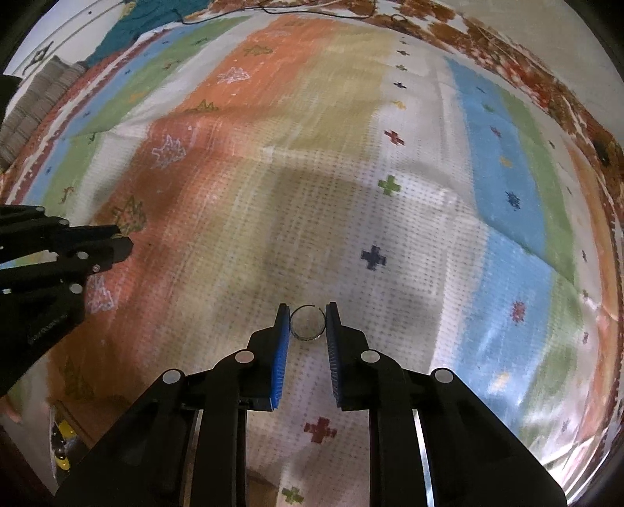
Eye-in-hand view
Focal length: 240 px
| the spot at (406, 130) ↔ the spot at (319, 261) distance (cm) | 15.0 |
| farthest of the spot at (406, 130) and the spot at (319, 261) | spot at (406, 130) |
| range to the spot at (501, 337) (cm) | 13.4 |
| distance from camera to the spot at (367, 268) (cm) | 14.8 |
